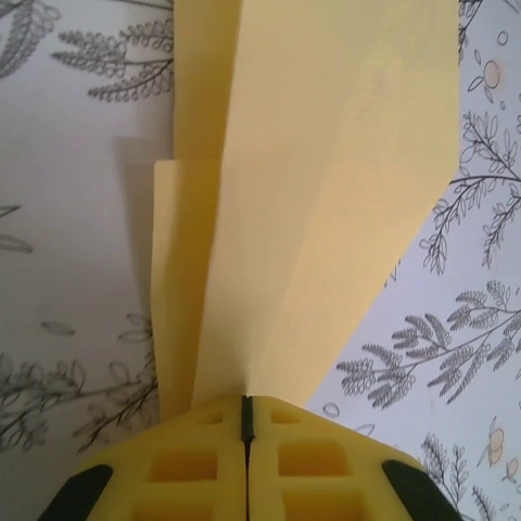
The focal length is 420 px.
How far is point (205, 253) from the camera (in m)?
0.085
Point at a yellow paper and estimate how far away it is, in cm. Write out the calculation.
Location: (186, 185)
Endpoints: (151, 289), (202, 291)
Apparent span = sqrt((202 - 151)**2 + (291 - 289)**2) = 51 px
Actual span ~ 1.0 cm
Distance from the camera = focal length * actual span / apparent span = 420 * 1.0 / 51 = 8.2 cm
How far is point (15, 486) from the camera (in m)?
0.075
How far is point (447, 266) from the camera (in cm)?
13.5
